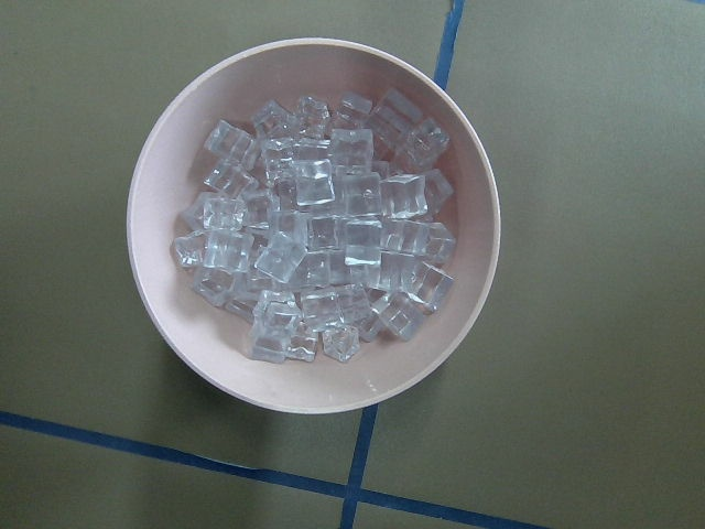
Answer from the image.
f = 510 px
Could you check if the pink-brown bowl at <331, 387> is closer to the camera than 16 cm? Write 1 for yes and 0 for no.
0
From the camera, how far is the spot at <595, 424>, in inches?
About 14.6 in
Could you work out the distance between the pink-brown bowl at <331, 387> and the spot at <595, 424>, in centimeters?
About 20.5 cm
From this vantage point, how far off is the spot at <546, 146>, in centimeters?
About 36.2 cm
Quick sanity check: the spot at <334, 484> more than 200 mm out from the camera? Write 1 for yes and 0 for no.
1
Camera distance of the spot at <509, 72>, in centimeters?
About 36.1 cm
